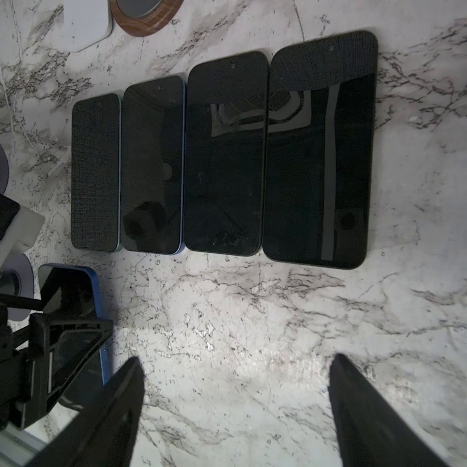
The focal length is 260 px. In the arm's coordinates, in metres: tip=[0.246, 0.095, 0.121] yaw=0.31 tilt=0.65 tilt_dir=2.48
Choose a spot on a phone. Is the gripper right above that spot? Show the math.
Phone: pixel (62, 283)
Going straight down, the gripper lands at: (286, 303)
Gap right in the picture ~ -0.221 m
Gap up in the picture ~ 0.004 m
Picture right, in the arm's axes = (cos(yaw), sin(yaw)) = (cos(0.31), sin(0.31)) = (0.952, 0.305)
Picture up, in the arm's axes = (-sin(yaw), cos(yaw)) = (-0.305, 0.952)
Move = gap right * picture right + gap up * picture up = -0.221 * (0.952, 0.305) + 0.004 * (-0.305, 0.952) = (-0.212, -0.064) m
New position = tip + move = (0.246, 0.095) + (-0.212, -0.064) = (0.034, 0.031) m
Length of the move = sqrt((-0.212)**2 + (-0.064)**2) = 0.221 m
Lined up (within 0.02 m)? 0.221 >= 0.02, so no
